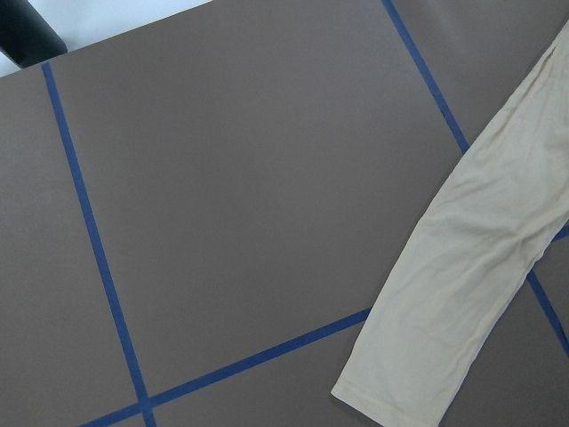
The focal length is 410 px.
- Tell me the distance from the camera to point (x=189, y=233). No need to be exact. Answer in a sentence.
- Point (x=189, y=233) sits 43 cm from the camera.
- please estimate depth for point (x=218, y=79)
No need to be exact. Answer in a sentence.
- Relative to the camera, point (x=218, y=79) sits at a depth of 47 cm.
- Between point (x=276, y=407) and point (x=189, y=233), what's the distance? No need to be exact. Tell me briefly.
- Straight-line distance, point (x=276, y=407) to point (x=189, y=233): 19 cm.
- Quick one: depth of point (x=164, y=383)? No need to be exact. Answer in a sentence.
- From the viewpoint of this photo, point (x=164, y=383) is 40 cm away.
